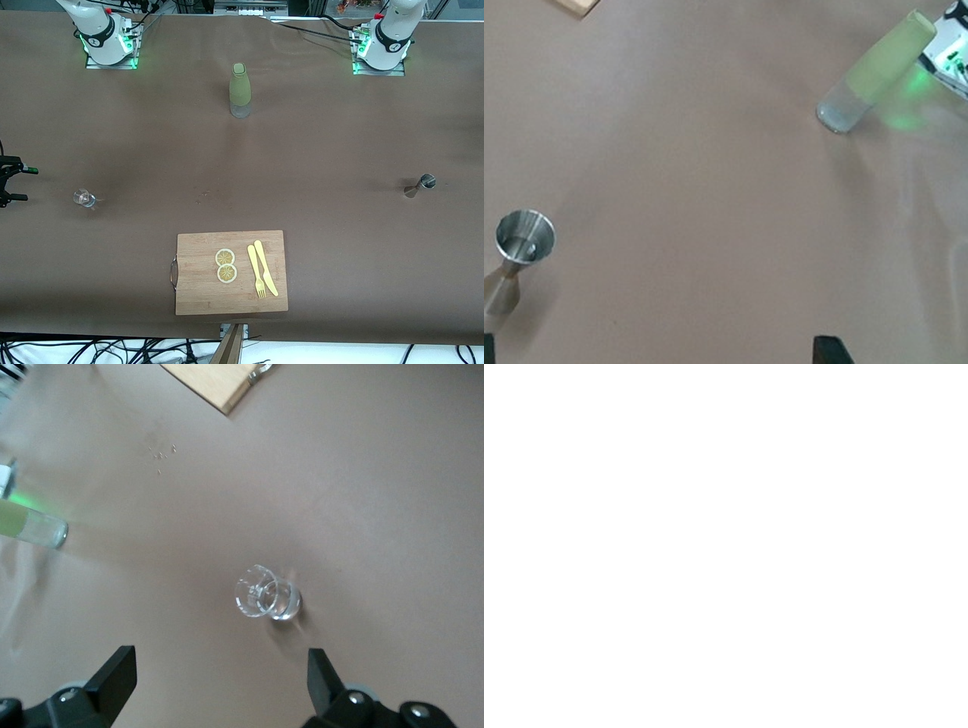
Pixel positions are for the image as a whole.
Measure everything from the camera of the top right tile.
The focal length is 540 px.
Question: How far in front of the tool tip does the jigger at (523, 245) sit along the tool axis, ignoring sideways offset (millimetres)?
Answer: About 271 mm along the axis.

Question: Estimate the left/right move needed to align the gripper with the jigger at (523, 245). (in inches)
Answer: I'd say 5.0 in to the left.

